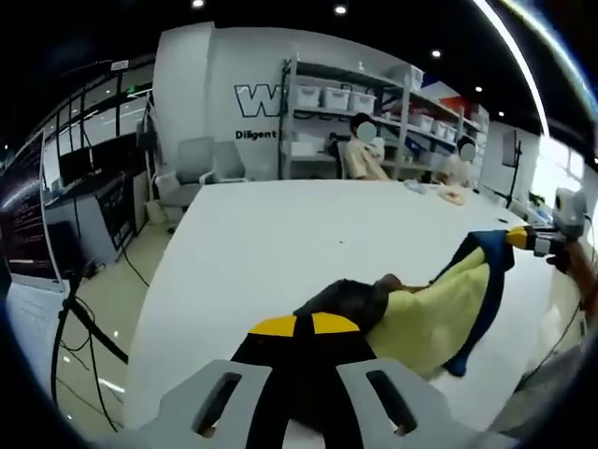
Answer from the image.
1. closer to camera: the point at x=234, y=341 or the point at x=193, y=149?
The point at x=234, y=341
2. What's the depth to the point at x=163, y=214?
190 centimeters
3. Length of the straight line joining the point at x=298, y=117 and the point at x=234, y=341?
265 centimeters
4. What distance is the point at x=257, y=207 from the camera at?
70 centimeters
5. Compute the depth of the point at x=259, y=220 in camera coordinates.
62 centimeters
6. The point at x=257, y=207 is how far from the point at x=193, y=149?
152 centimeters
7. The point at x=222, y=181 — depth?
170 centimeters
